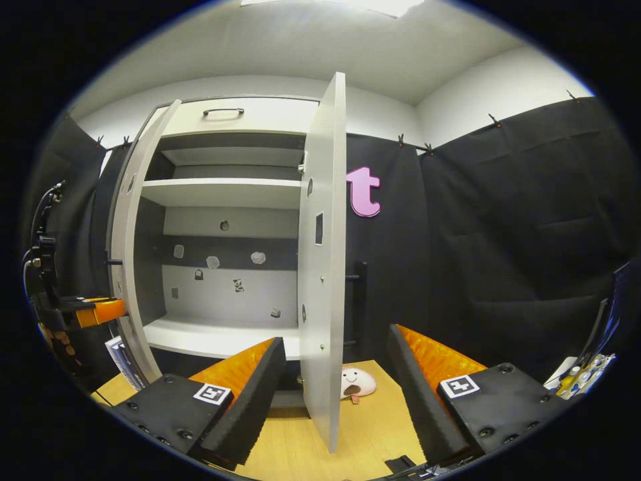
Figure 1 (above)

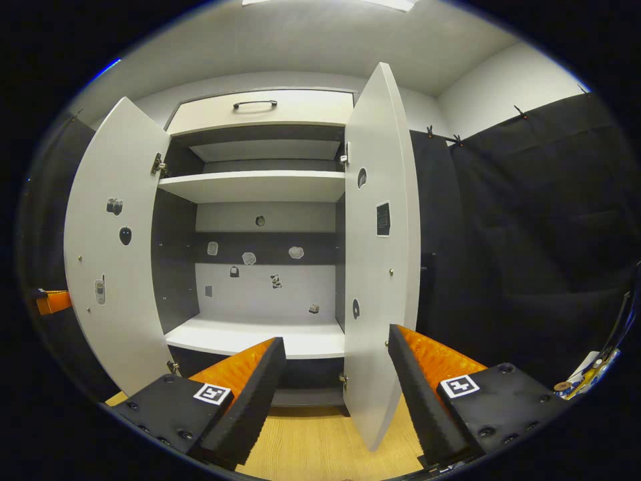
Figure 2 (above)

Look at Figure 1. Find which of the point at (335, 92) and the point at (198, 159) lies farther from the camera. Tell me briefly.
Looks like the point at (198, 159).
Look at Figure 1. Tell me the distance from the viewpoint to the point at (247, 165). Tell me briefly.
682 mm from the camera.
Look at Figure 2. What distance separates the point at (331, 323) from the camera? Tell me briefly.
Its depth is about 651 mm.
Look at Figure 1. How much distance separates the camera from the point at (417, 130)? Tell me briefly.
The depth is 1579 mm.
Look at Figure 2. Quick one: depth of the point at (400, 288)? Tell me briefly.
Its depth is about 198 mm.
